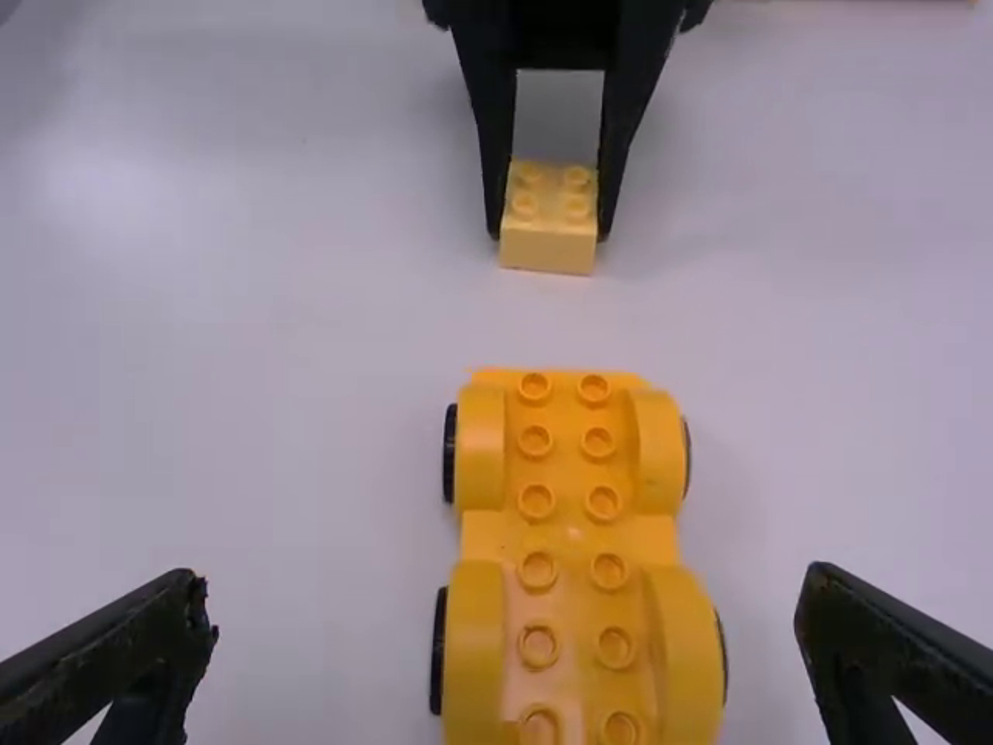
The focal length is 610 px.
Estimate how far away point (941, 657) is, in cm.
6.5
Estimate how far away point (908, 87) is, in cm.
29.3
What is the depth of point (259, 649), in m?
0.15
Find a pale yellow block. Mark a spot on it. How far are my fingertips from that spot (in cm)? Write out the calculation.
Where the fingertips would meet: at (502, 602), depth ≈ 9.5 cm
Pale yellow block: at (550, 210), depth ≈ 20.6 cm
Forward = object depth - fingertip depth = 20.6 - 9.5 = 11.1 cm
Right of the fingertips ≈ 1.7 cm
Down from the fingertips ≈ -9.2 cm
Distance = √(forward² + right² + down²) = √(11.1² + 1.7² + (-9.2)²) = 14.5 cm
